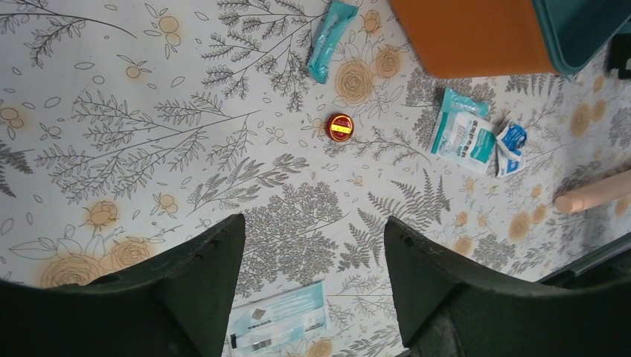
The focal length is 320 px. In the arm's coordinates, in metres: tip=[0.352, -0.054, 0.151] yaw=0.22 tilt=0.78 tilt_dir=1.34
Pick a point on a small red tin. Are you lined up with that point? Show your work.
Small red tin: at (340, 126)
Going straight down, the gripper lands at: (249, 174)
Offset right in the image ≈ 0.082 m
Offset up in the image ≈ 0.041 m
Image right, in the arm's axes = (cos(yaw), sin(yaw)) = (cos(0.22), sin(0.22)) = (0.976, 0.218)
Image up, in the arm's axes = (-sin(yaw), cos(yaw)) = (-0.218, 0.976)
Move = offset right * image right + offset up * image up = 0.082 * (0.976, 0.218) + 0.041 * (-0.218, 0.976) = (0.071, 0.058) m
Goal = tip + move = (0.352, -0.054) + (0.071, 0.058) = (0.423, 0.004) m
Length of the move = sqrt(0.071^2 + 0.058^2) = 0.092 m
Lined up (within 0.02 m)? 0.092 >= 0.02, so no
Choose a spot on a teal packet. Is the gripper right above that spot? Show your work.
Teal packet: at (332, 29)
Going straight down, the gripper lands at: (249, 174)
Offset right in the image ≈ 0.070 m
Offset up in the image ≈ 0.122 m
Image right, in the arm's axes = (cos(yaw), sin(yaw)) = (cos(0.22), sin(0.22)) = (0.976, 0.218)
Image up, in the arm's axes = (-sin(yaw), cos(yaw)) = (-0.218, 0.976)
Move = offset right * image right + offset up * image up = 0.070 * (0.976, 0.218) + 0.122 * (-0.218, 0.976) = (0.042, 0.134) m
Goal = tip + move = (0.352, -0.054) + (0.042, 0.134) = (0.394, 0.080) m
Length of the move = sqrt(0.042^2 + 0.134^2) = 0.140 m
Lined up (within 0.02 m)? 0.140 >= 0.02, so no
